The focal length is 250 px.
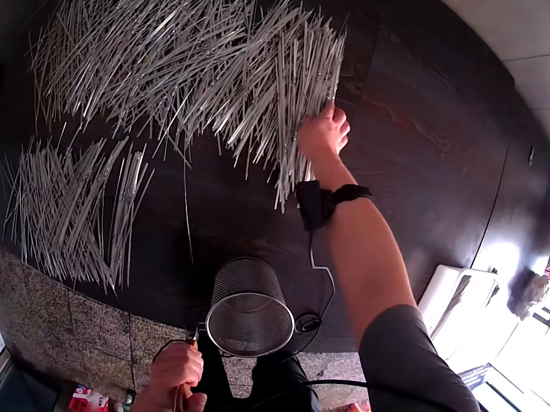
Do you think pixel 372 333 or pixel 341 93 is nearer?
pixel 372 333

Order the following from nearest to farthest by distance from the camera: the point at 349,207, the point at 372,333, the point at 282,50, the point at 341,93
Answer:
1. the point at 372,333
2. the point at 349,207
3. the point at 282,50
4. the point at 341,93

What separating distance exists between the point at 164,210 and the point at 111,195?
13.1 cm

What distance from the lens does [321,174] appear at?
0.40m

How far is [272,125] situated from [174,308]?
19.28 inches

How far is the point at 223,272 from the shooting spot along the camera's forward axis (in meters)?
0.51

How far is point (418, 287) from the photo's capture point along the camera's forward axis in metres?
0.70

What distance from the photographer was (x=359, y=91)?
511 millimetres

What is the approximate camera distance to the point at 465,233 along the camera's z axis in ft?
2.21

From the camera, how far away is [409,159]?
56.8 centimetres

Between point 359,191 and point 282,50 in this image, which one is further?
point 282,50

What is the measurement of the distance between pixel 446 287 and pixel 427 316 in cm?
11.0

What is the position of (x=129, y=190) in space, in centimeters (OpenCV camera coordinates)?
(-30.9, -2.9, 47.1)

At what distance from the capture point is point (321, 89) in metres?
0.48

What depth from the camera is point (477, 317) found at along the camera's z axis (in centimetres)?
65.3

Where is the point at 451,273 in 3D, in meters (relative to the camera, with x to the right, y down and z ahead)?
(0.520, 0.211, 0.599)

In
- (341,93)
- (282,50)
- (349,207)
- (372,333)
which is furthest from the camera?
(341,93)

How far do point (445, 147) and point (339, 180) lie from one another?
1.484 feet

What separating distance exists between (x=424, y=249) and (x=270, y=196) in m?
0.50

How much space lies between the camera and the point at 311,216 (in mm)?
346

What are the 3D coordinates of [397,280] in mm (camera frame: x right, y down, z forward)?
(144, 90, 268)

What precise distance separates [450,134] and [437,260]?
39.8 centimetres
